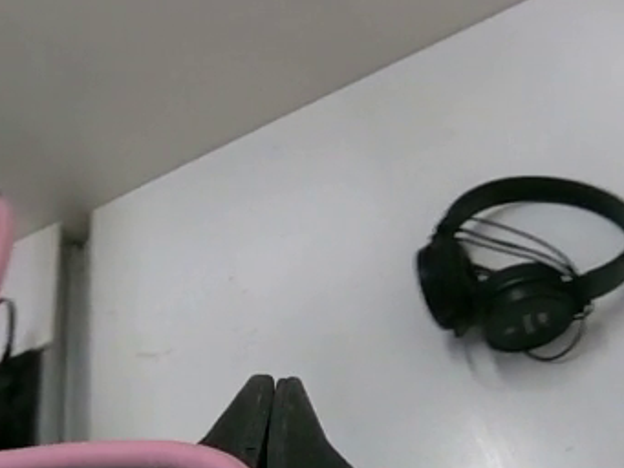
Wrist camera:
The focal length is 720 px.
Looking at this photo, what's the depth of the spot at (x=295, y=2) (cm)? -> Roughly 76.9cm from the viewpoint.
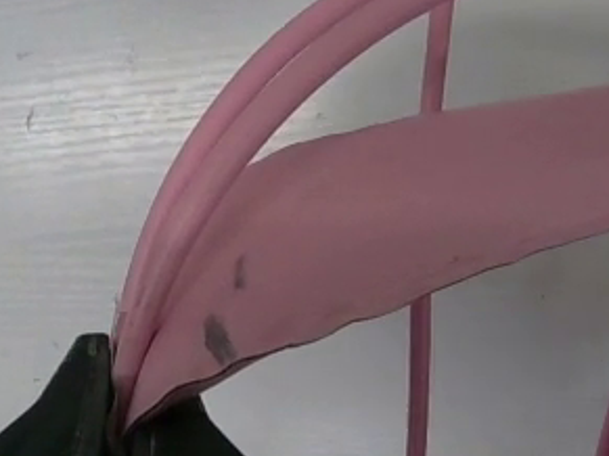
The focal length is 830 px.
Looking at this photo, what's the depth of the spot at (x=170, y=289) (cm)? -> Roughly 11.8cm from the viewpoint.
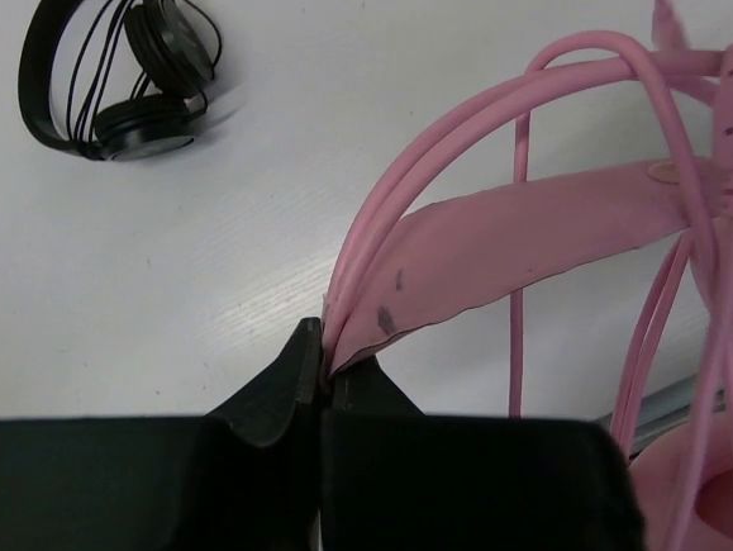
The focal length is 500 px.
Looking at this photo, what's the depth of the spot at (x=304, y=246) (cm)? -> Roughly 38.8cm from the viewpoint.
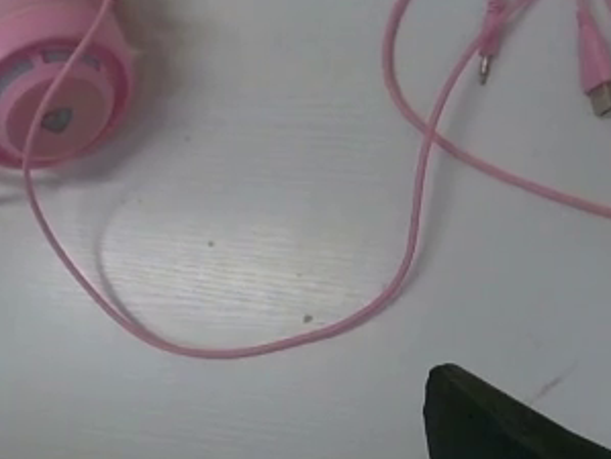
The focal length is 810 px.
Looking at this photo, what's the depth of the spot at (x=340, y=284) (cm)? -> Roughly 42.1cm from the viewpoint.
